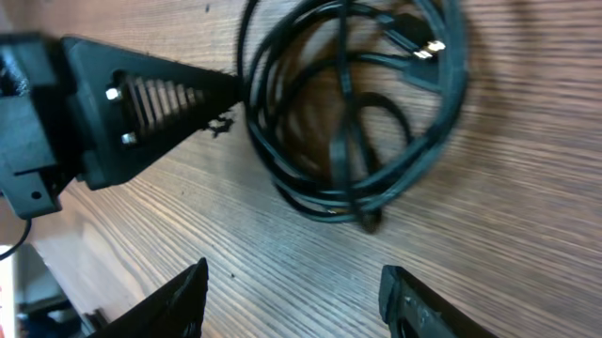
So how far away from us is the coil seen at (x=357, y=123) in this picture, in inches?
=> 6.6 in.
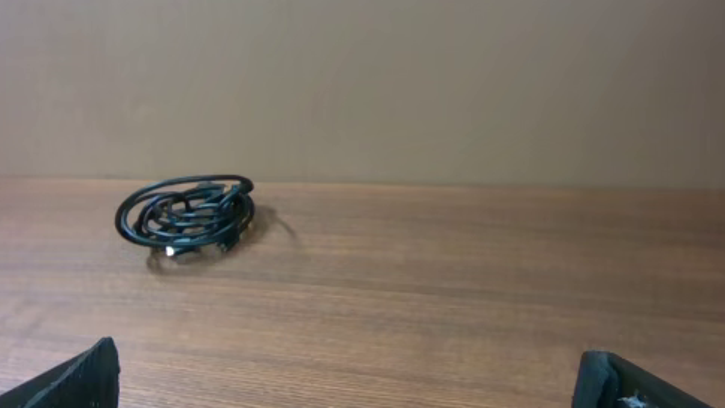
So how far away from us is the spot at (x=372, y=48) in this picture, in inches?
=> 22.6 in.
